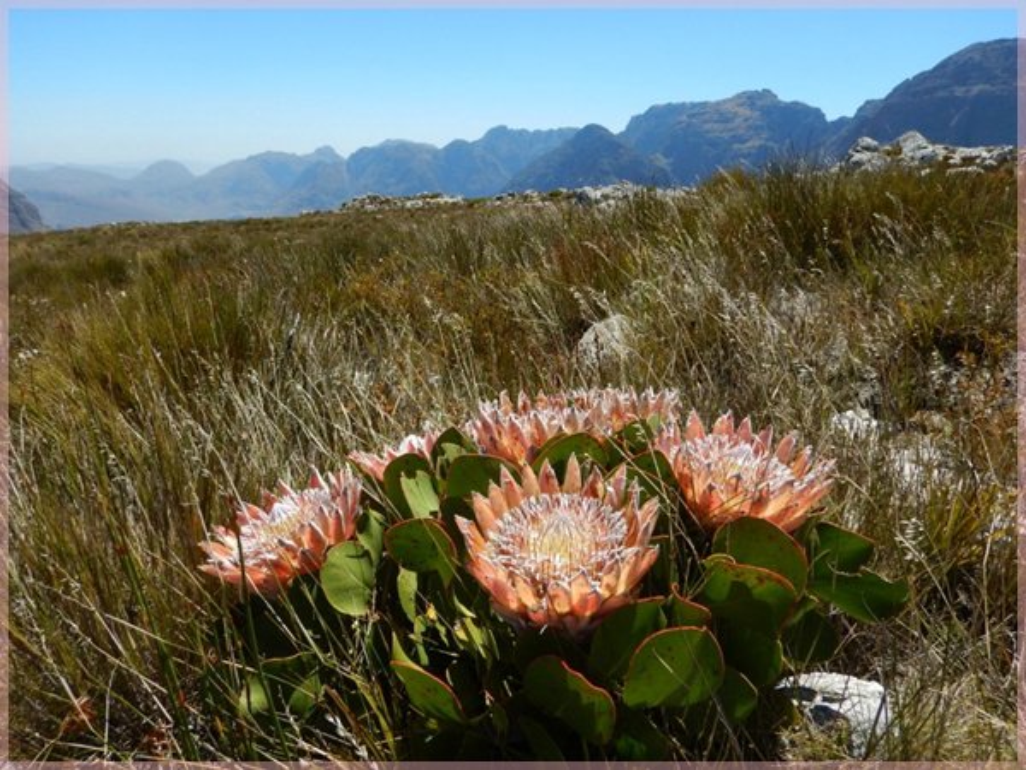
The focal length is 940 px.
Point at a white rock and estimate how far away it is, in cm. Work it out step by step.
Pixel: (842, 705)
Edge pixels: (782, 680), (886, 726)
Size in the image = √((886 - 782)² + (726 - 680)²) = 114 px
True size ≈ 11.0 cm
Distance = focal length · true size / size in the image = 940 · 11.0 / 114 = 90.7 cm
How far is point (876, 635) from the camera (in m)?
0.978
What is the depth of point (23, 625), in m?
1.009
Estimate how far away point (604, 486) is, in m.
0.865
